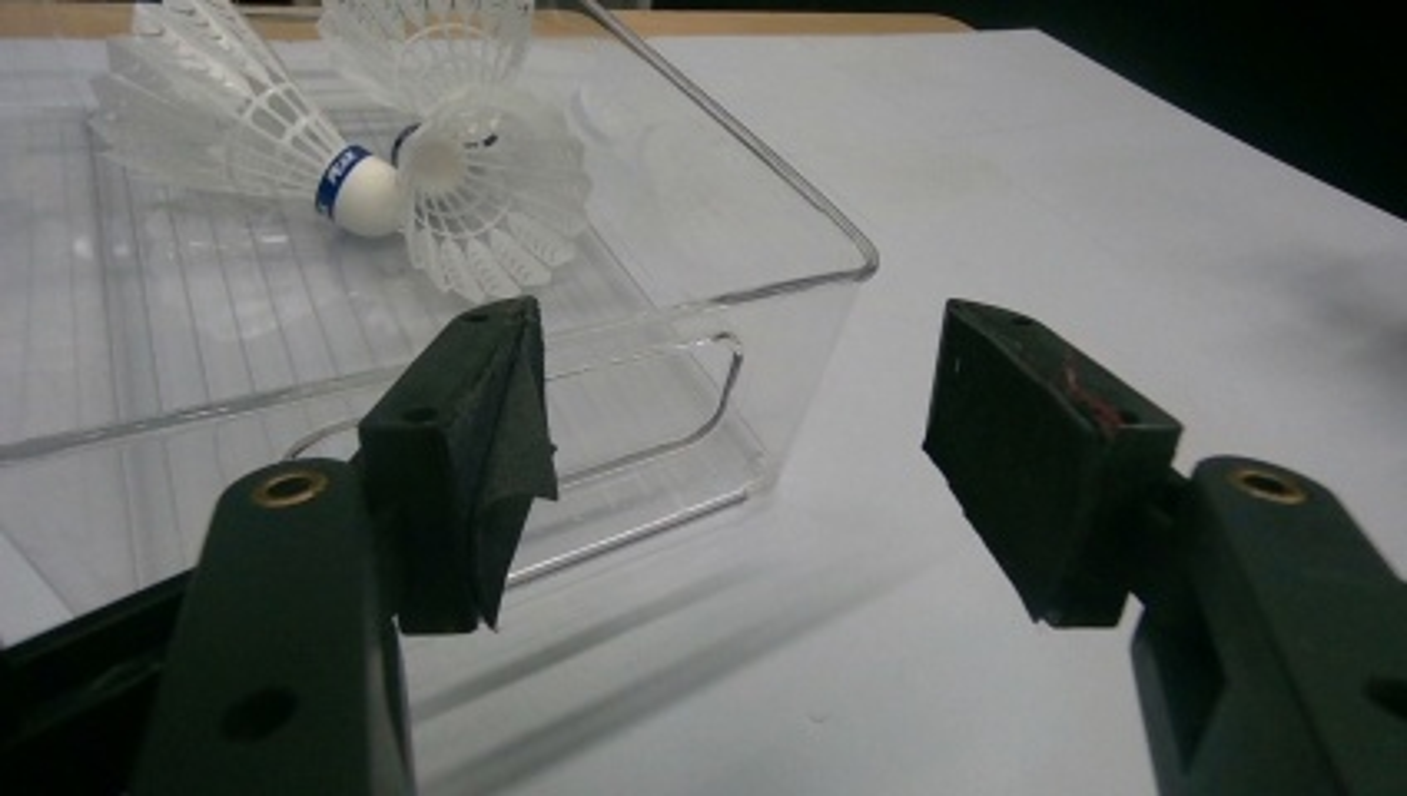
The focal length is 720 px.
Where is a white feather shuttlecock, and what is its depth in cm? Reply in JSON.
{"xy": [496, 184], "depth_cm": 25.6}
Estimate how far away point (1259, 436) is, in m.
0.278
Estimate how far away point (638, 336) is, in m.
0.130
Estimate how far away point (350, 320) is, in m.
0.219
